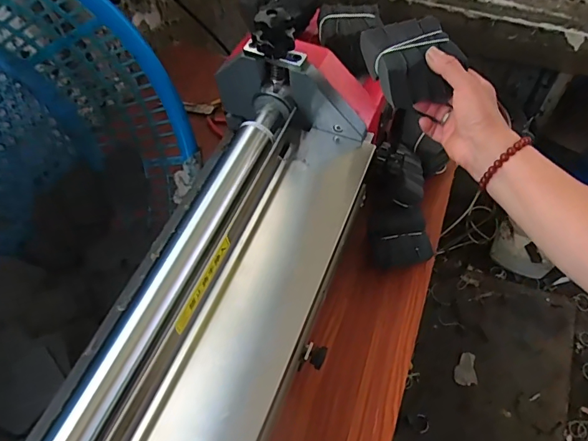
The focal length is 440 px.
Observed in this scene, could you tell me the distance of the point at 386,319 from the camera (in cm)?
63.5

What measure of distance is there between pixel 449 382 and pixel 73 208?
3.463 ft

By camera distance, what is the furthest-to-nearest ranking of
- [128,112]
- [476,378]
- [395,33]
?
[476,378] > [128,112] > [395,33]

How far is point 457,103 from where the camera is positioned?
43.1 cm

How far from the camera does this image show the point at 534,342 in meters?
1.256

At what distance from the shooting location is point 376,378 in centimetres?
59.1

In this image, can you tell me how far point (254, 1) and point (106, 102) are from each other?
0.241 meters

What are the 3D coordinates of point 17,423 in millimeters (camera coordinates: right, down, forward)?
(-285, 214, 507)

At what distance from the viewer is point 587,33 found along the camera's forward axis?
2.659 ft

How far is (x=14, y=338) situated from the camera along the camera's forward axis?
538 millimetres

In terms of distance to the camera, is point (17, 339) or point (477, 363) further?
point (477, 363)

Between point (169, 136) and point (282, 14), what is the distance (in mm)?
272

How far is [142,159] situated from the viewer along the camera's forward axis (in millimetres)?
675

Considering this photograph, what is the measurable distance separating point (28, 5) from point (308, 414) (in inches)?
22.91

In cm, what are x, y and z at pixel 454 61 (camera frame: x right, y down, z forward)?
(16.2, -16.0, 43.0)

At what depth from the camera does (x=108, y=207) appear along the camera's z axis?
0.678 metres

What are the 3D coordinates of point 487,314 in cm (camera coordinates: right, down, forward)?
(61.2, 29.6, 132.3)

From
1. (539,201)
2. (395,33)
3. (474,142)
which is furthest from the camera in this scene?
(395,33)

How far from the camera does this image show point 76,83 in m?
0.624

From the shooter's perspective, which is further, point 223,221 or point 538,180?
point 223,221

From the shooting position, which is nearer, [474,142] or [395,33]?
[474,142]

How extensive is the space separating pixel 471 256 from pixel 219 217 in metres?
1.170

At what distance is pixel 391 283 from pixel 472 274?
34.71 inches
